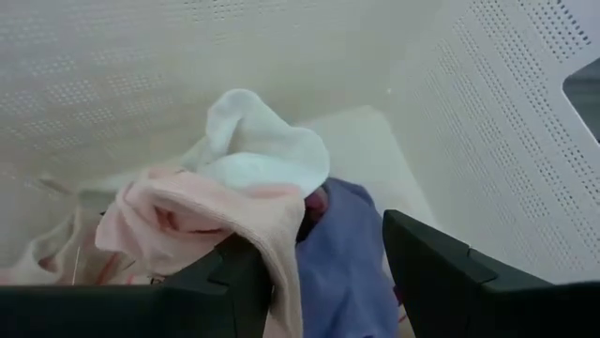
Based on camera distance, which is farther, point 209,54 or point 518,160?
point 518,160

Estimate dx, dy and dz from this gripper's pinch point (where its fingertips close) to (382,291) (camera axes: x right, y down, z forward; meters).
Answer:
(0.040, 0.055, 0.078)

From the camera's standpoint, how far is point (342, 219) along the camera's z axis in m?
0.197

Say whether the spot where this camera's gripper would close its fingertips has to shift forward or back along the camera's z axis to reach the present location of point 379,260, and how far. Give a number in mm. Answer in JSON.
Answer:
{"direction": "forward", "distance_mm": 93}

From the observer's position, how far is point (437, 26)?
0.255 metres

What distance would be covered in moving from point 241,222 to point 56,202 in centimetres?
23.1

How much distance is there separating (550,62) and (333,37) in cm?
14.6

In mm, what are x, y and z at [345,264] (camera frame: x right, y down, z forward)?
(25, 55, 180)

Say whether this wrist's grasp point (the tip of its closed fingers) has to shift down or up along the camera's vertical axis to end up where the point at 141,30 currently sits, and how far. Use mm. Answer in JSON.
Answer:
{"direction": "up", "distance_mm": 95}

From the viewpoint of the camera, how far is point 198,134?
26.7cm

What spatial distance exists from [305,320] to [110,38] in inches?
7.00

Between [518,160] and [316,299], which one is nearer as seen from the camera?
[316,299]

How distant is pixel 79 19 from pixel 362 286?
0.663ft

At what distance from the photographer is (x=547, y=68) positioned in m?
0.200

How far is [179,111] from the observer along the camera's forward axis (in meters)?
0.230

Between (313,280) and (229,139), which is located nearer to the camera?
(313,280)

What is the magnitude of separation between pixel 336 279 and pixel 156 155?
192mm

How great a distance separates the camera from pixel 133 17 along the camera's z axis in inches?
6.01

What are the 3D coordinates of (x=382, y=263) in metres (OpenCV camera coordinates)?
(0.054, 0.062, 0.206)

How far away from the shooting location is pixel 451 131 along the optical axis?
11.02 inches

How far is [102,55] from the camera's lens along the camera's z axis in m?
0.164

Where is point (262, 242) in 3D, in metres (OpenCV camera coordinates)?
(-0.011, 0.019, 0.081)

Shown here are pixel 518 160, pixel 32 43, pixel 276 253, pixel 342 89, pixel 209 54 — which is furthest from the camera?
pixel 342 89

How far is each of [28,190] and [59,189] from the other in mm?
30

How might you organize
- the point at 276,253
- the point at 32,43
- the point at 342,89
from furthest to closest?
the point at 342,89 > the point at 32,43 > the point at 276,253

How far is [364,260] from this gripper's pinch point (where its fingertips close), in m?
0.093

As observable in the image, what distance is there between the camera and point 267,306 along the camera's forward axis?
9.2 cm
